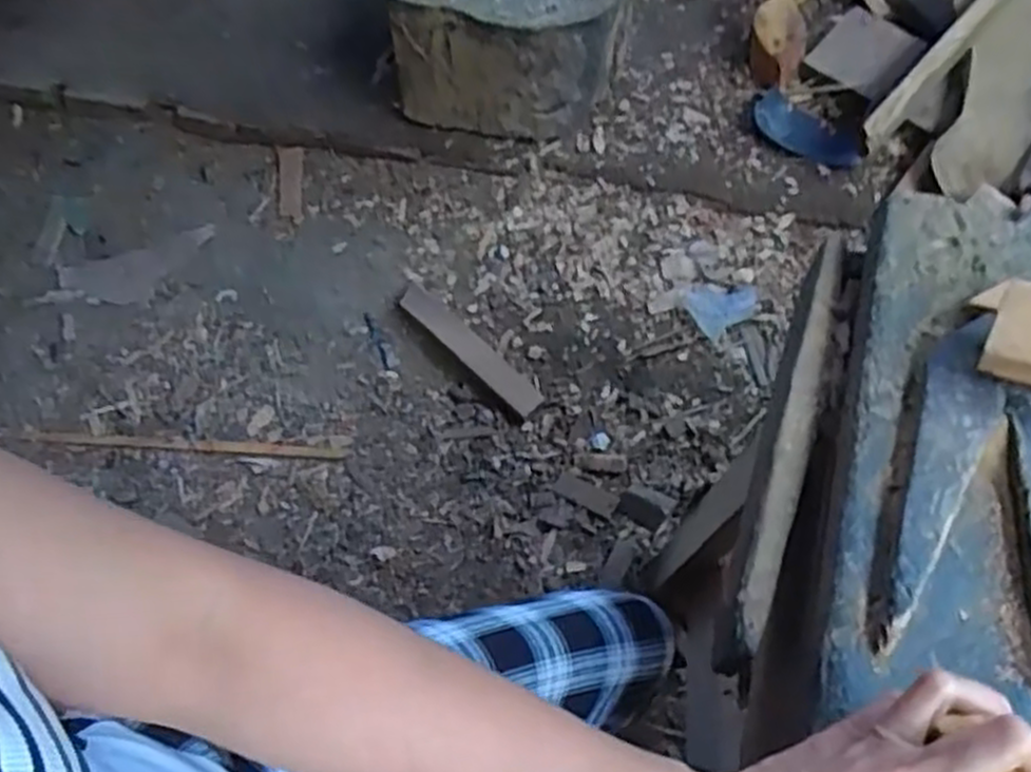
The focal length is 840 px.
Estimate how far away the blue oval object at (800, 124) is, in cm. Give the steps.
Opposite edges: (751, 105), (857, 163)
Actual span ~ 19.4 cm
Span in the image = sqrt((857 - 751)**2 + (163 - 105)**2) = 121 px
Distance from the camera = focal length * actual span / span in the image = 840 * 19.4 / 121 = 134.7 cm
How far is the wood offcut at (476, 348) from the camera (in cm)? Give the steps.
Opposite edges: (401, 291), (536, 410)
Actual span ~ 27.5 cm
Span in the image = sqrt((536 - 401)**2 + (410 - 291)**2) = 180 px
Distance from the camera = focal length * actual span / span in the image = 840 * 27.5 / 180 = 128.3 cm
